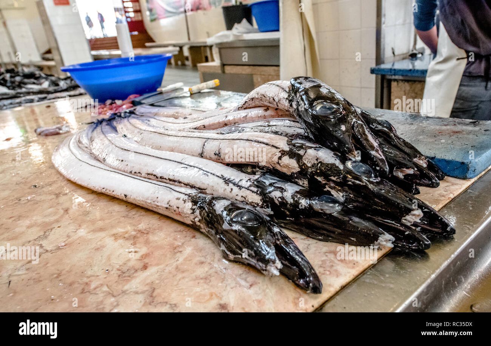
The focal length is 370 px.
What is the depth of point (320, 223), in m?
0.574
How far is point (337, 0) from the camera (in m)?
1.665
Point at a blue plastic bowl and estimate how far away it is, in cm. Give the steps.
Position in the image: (119, 75)
Opposite edges: (62, 70), (164, 70)
Size in pixels = 164 - 62 = 102 px
Real size ≈ 42.0 cm
Depth = focal length · real size / size in pixels = 370 · 42.0 / 102 = 152.4 cm
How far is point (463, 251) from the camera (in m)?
0.558
